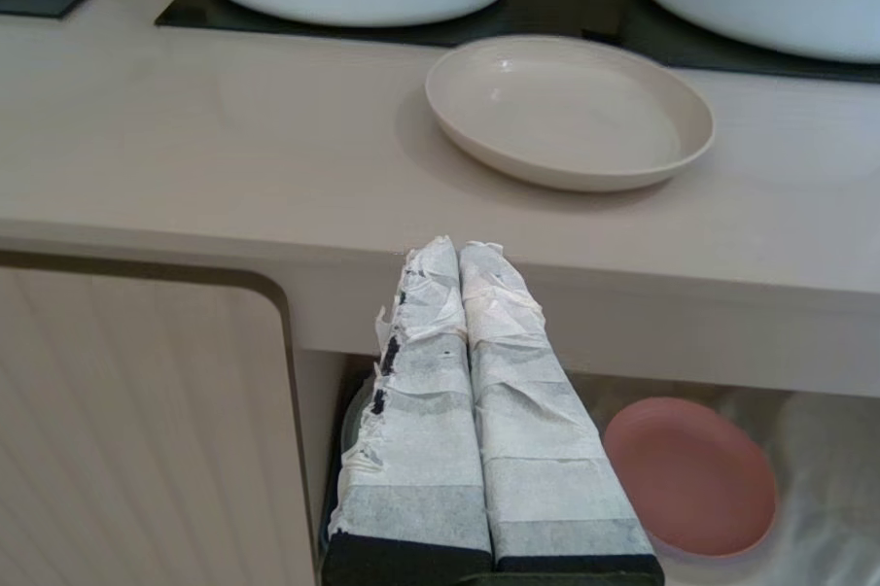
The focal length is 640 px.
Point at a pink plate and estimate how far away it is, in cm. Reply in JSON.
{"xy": [690, 466], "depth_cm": 73.7}
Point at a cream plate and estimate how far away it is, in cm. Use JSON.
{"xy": [570, 112], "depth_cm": 47.3}
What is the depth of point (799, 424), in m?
0.786
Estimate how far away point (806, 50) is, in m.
0.550
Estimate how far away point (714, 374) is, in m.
0.415
